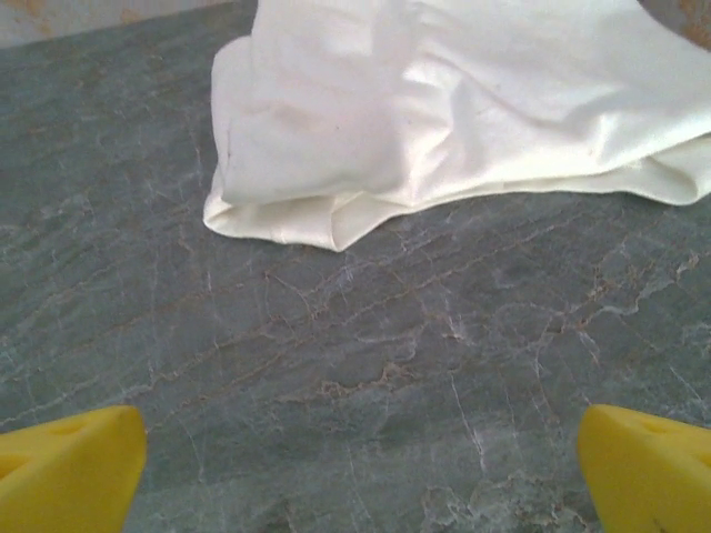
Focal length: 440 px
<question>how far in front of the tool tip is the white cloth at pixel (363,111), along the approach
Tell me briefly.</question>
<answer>It's 15.2cm.</answer>
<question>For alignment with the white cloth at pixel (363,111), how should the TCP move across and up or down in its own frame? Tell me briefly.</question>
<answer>The gripper should go 0.1cm right and 4.7cm up.</answer>
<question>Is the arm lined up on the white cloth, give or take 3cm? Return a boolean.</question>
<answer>false</answer>
